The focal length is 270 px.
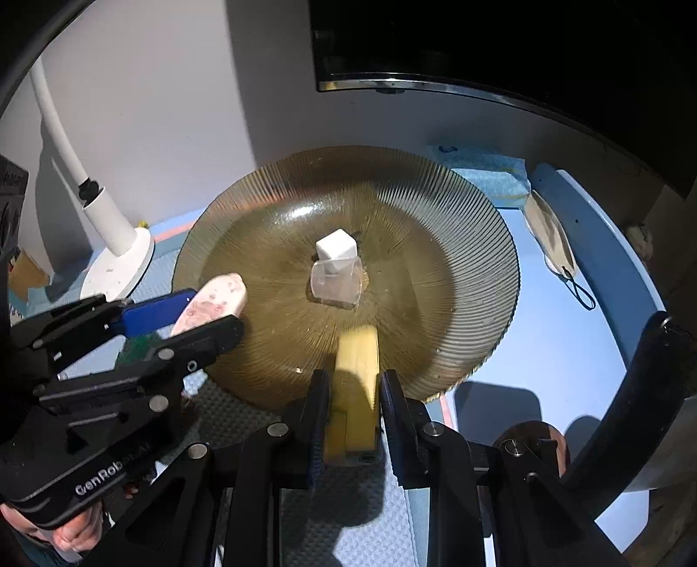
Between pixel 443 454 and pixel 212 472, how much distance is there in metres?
0.069

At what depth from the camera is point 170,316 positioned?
0.429 ft

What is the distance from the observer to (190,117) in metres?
0.226

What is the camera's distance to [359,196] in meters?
0.284

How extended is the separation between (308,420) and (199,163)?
36.3cm

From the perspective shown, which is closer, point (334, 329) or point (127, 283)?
point (334, 329)

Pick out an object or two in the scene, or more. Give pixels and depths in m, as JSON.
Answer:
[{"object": "yellow block", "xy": [355, 375], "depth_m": 0.128}]

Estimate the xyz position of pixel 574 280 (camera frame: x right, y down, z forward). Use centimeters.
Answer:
(28.4, -3.4, 25.2)

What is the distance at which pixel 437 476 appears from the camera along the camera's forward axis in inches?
2.38

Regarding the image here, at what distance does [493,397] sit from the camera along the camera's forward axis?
194 mm

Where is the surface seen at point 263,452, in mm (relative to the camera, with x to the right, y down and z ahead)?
(-25, 42, 67)

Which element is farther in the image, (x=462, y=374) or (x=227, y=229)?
(x=227, y=229)

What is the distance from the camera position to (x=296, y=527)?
0.472 ft

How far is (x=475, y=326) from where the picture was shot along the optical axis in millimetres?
178

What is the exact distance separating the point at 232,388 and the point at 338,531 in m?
0.128

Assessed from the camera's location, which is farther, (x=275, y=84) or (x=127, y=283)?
(x=127, y=283)

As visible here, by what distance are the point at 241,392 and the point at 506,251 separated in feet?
0.688

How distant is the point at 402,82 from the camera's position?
164 mm
